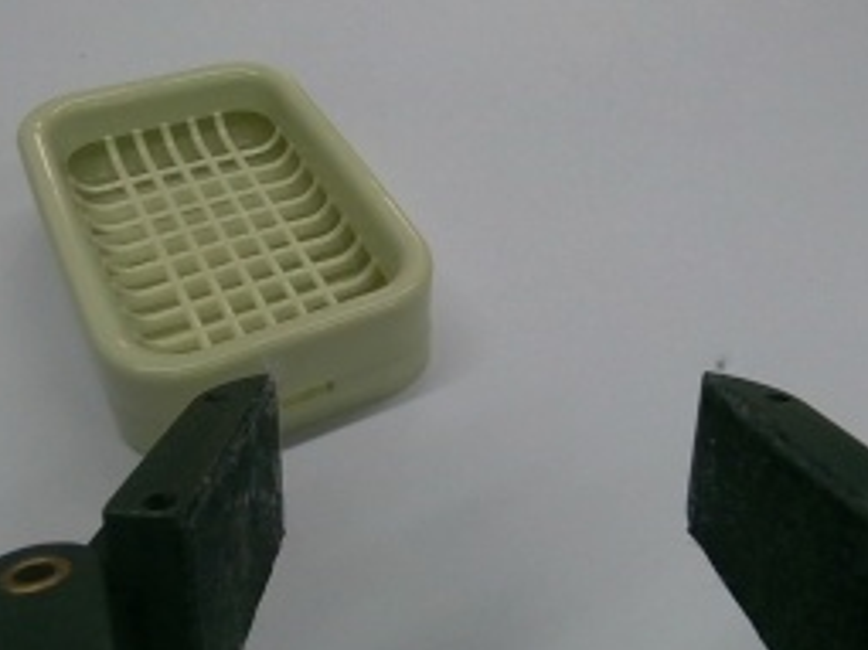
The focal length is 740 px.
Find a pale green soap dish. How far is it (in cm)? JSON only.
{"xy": [233, 253], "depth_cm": 20.4}
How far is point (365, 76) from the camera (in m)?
0.300
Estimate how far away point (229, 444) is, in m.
0.083
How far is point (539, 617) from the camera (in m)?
0.161
